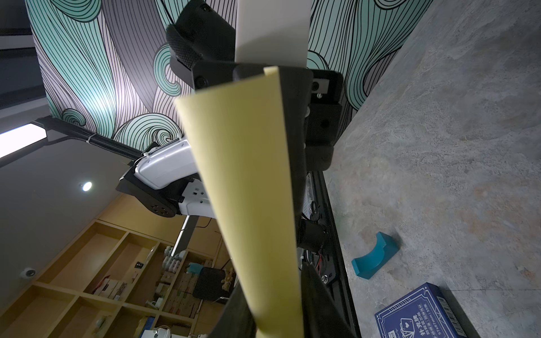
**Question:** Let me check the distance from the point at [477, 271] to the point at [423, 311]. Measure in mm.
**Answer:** 68 mm or so.

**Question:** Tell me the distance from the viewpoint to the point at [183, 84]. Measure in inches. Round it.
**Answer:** Estimated at 24 in.

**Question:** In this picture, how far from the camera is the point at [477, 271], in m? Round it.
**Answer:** The camera is 0.20 m from the point at [477, 271].

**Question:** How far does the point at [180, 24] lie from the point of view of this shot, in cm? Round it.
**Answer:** Depth: 16 cm.

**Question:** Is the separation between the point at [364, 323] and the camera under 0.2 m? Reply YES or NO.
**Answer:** NO

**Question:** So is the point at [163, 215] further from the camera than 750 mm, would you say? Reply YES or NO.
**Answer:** NO

